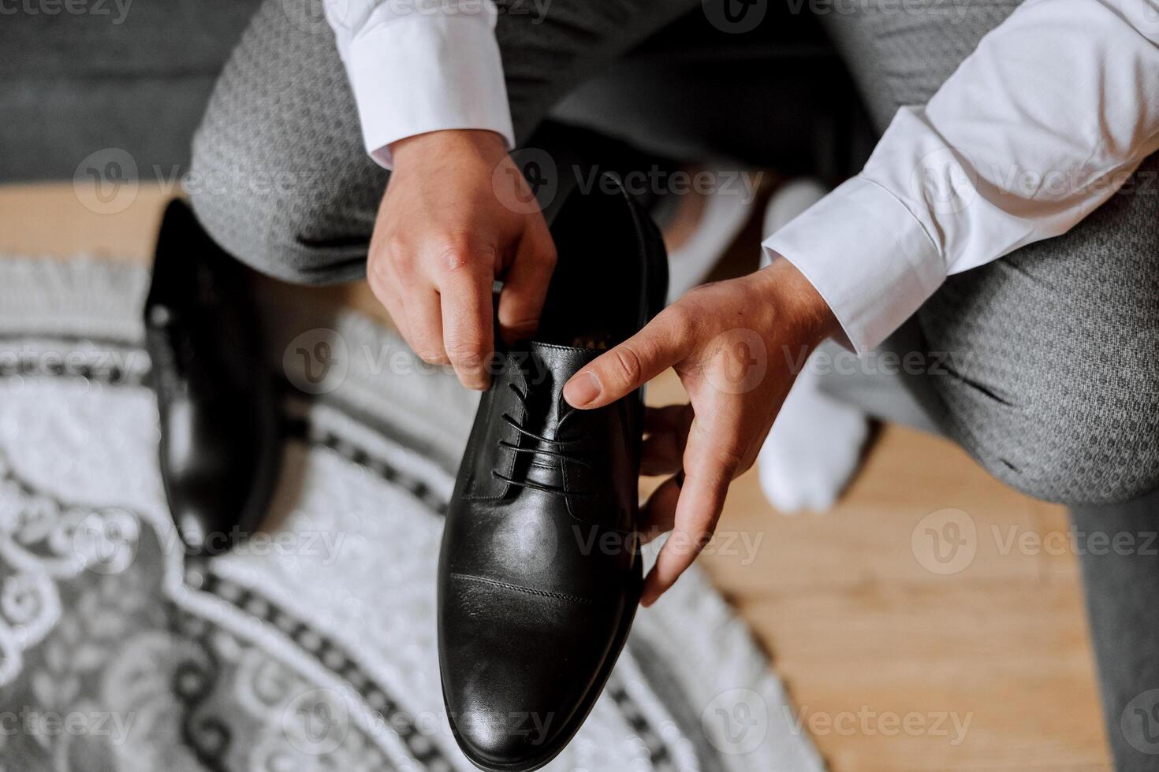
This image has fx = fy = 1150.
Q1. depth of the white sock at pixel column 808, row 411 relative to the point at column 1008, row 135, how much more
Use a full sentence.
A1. The difference in camera distance, the white sock at pixel column 808, row 411 minus the point at column 1008, row 135, is 311mm.

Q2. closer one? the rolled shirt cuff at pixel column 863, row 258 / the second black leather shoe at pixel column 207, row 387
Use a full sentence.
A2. Looking at the rolled shirt cuff at pixel column 863, row 258 and the second black leather shoe at pixel column 207, row 387, the camera sits closer to the rolled shirt cuff.

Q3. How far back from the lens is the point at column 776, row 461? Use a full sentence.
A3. Seen from the camera, the point at column 776, row 461 lies at a depth of 921mm.

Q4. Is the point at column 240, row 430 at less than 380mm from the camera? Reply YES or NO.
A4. NO.

